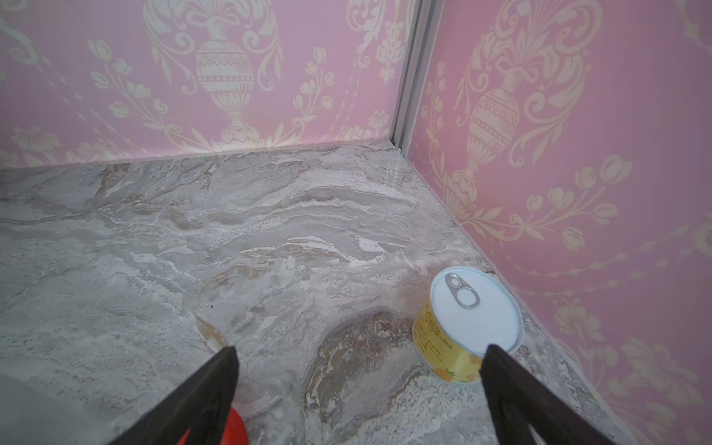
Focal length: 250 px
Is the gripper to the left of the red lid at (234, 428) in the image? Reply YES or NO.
NO
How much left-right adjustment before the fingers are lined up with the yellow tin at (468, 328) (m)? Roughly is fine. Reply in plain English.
0.09 metres right.
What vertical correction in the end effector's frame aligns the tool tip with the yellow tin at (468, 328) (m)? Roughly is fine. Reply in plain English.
You'd move 0.07 metres down.
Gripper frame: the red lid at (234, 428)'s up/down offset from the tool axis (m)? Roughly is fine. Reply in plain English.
It's 0.11 metres down.
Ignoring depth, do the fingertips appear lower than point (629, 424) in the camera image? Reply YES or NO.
NO.
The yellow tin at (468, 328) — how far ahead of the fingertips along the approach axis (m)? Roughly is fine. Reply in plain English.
0.08 metres ahead.
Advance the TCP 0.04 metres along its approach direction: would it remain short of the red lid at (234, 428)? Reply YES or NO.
NO
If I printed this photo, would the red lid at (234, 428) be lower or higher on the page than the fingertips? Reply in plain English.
The red lid at (234, 428) is lower in the photo.
